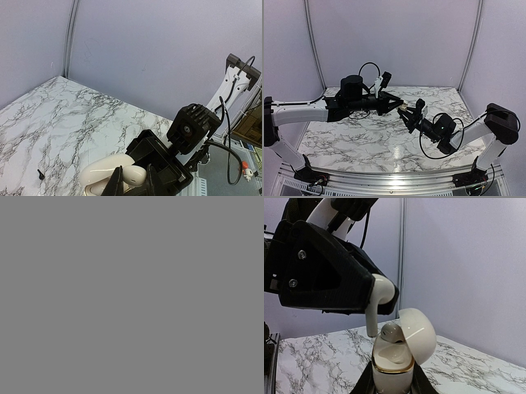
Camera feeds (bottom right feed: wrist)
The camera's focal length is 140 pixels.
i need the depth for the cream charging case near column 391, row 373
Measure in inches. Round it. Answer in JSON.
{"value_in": 2}
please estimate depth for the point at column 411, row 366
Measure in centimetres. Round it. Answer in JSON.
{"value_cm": 6}
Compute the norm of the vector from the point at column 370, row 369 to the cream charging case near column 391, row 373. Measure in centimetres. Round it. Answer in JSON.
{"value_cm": 3}
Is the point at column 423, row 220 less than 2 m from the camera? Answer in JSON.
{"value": true}
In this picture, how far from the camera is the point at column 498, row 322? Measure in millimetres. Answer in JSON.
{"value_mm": 440}
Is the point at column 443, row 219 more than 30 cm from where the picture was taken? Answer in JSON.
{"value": true}
